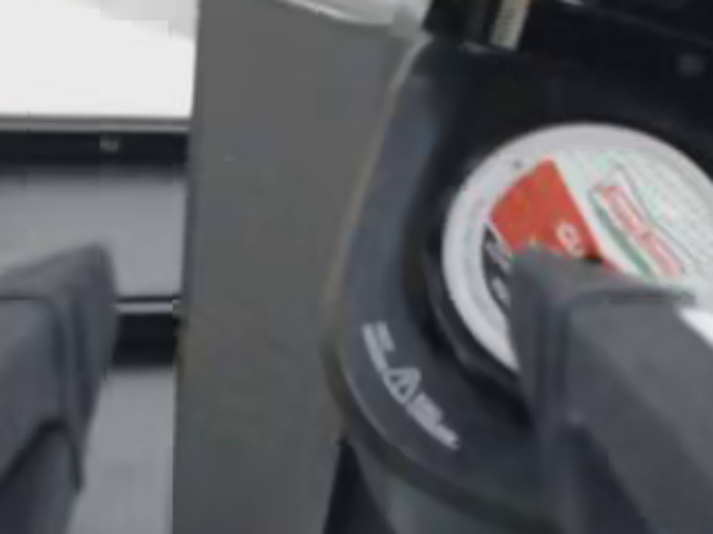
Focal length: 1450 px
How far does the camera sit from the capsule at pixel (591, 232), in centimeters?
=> 25.6 centimeters.
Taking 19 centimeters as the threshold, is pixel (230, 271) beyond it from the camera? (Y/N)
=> Y.
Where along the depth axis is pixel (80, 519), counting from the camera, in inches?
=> 22.2 inches.
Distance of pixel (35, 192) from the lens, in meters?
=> 0.751 meters.
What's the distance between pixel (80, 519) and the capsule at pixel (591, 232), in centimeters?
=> 35.9 centimeters.
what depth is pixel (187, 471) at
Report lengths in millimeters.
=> 426 millimeters.
